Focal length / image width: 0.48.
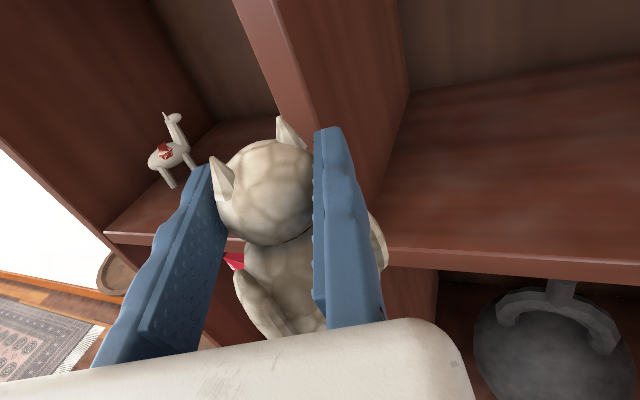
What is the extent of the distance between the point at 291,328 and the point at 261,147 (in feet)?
0.240

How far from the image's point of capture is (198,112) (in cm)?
52.5

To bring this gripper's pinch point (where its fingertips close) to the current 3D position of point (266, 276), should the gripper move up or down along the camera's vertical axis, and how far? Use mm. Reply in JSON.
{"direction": "down", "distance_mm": 50}

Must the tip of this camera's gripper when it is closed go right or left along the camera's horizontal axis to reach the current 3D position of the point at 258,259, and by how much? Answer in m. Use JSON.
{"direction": "left", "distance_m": 0.025}

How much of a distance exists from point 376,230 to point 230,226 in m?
0.064

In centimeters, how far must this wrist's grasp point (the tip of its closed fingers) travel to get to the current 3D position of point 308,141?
5.4

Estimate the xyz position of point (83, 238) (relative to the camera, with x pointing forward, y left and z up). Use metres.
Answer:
(1.238, 0.920, -0.150)

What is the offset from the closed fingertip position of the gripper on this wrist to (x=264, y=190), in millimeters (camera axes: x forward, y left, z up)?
(-27, 19, -17)

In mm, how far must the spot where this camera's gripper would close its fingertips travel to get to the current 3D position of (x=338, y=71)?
92

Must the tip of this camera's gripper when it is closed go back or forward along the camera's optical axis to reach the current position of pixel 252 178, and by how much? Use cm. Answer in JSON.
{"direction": "back", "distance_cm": 2.7}

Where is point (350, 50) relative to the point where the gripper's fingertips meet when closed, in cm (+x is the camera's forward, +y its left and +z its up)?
(8.7, -2.1, 8.4)

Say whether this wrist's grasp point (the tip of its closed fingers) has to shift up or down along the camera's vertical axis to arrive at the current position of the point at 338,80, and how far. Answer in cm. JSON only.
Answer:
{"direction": "up", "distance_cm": 5.6}

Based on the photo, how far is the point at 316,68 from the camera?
17.5cm

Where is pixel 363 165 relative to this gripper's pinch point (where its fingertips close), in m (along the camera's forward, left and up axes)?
(0.108, -0.033, 0.006)

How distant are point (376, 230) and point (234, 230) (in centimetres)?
6.3

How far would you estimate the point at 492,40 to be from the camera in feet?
1.131

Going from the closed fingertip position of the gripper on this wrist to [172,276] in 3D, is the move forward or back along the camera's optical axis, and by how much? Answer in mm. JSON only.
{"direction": "back", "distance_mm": 40}

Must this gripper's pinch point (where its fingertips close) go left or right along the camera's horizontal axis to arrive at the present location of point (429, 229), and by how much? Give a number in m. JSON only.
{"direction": "right", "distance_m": 0.079}

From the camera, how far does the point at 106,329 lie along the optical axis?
62.82 inches

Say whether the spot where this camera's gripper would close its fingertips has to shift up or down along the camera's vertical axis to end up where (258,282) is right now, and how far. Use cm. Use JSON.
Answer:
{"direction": "down", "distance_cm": 5.3}
